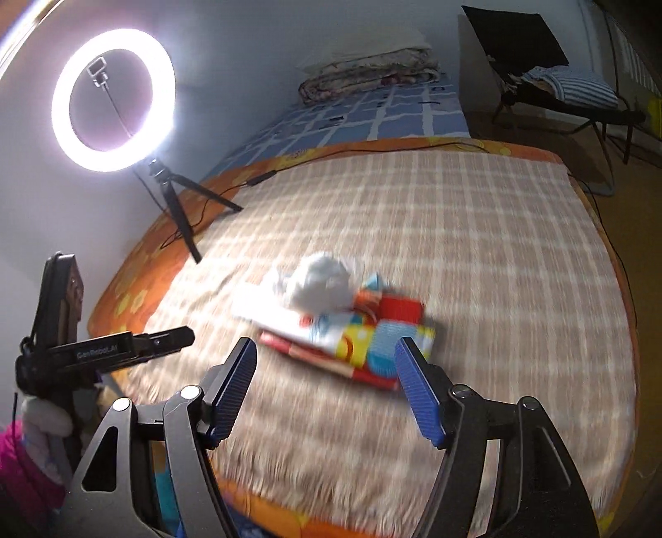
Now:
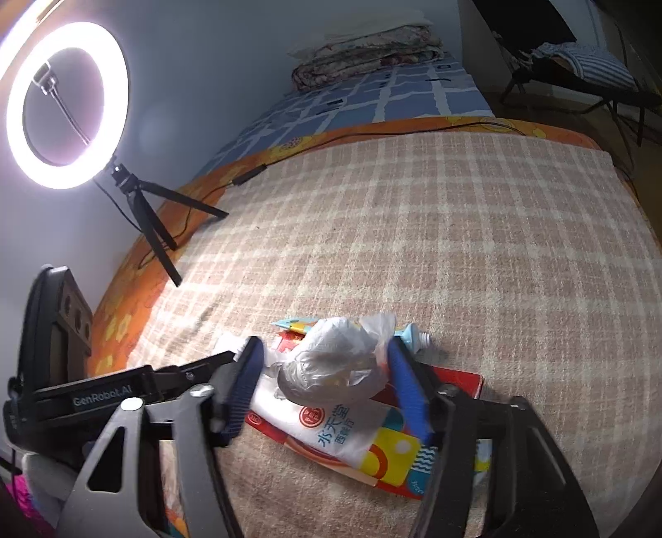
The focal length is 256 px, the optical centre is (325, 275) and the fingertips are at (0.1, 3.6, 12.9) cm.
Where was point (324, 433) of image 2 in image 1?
[315, 329]
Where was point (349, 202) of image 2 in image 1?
[342, 201]
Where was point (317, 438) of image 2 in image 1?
[309, 335]
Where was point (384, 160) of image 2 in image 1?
[371, 171]
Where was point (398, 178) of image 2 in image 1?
[380, 185]
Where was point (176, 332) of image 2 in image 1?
[198, 295]
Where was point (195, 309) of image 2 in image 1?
[216, 277]
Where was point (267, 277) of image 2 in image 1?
[278, 252]
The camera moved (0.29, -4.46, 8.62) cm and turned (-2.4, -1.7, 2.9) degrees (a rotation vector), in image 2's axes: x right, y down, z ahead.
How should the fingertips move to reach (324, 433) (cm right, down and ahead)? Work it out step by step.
Same point in image 1: (315, 329)
Lens distortion: too large to triangulate
Estimated depth ~ 11.1 cm
Right of the camera ~ 0.0 cm
Down from the camera ~ 7.9 cm
Offset = (right, down, depth) - fingertips = (0.0, 7.9, 11.1) - (0.1, 3.6, 12.9) = (-0.1, 4.3, -1.8) cm
Between the fingers? no
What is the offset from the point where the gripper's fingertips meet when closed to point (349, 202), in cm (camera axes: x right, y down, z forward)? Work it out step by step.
Same point in image 1: (342, 201)
Lens distortion: small
Without the rotation = (342, 201) rotated by (2.4, 1.7, -2.9) degrees = (346, 188)
Parallax in y = 188 - 202 = -14 px
Pixels from centre = 188 - 275 = -87 px
Depth = (focal length * move down - pixels from centre * move ahead) / parallax = (256 * (-4.46) - (-87) * 8.62) / (-14) = (-1141.76 - (-749.94)) / (-14) = -391.82 / (-14) = 28.0 cm
Right of the camera ~ 2.8 cm
Down from the camera ~ -8.2 cm
Offset = (right, down, depth) - fingertips = (2.8, -8.2, 28.0) - (0.1, 3.6, 12.9) = (2.7, -11.8, 15.1) cm
Between the fingers? no
